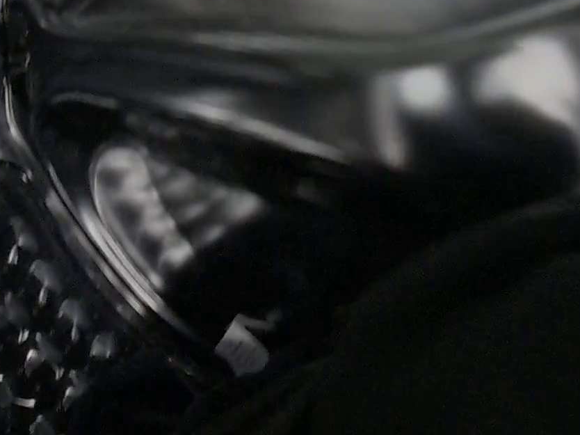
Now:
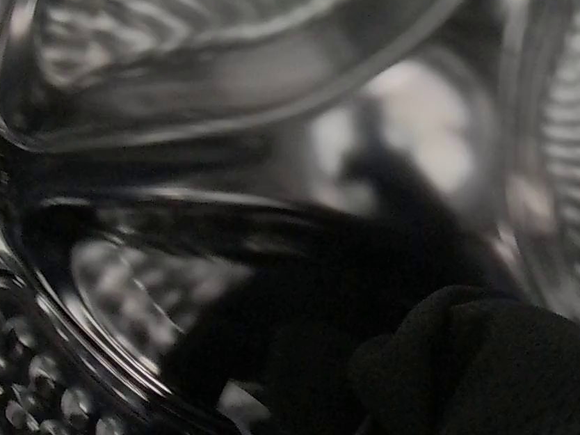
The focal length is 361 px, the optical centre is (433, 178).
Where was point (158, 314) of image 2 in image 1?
[176, 232]
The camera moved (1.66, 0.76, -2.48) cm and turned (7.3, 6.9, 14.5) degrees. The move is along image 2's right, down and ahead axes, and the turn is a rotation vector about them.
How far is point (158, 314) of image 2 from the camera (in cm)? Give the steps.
Match in image 1: (176, 232)
Lens distortion: too large to triangulate
Depth ≈ 16.8 cm
